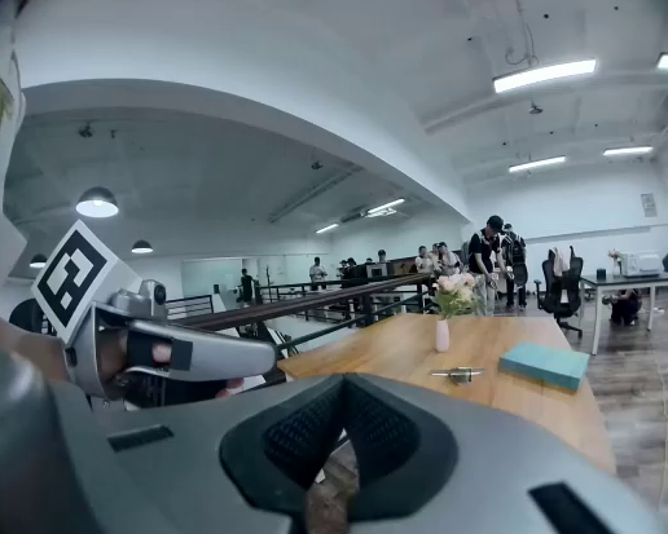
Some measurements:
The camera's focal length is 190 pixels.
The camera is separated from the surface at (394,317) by 1.28 metres.
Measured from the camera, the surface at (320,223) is 5.91 metres away.
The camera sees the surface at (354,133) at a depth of 1.54 metres.
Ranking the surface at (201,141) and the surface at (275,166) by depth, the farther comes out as the surface at (275,166).
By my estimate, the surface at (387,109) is 2.09 metres from the camera.
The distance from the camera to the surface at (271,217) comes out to 5.85 metres.
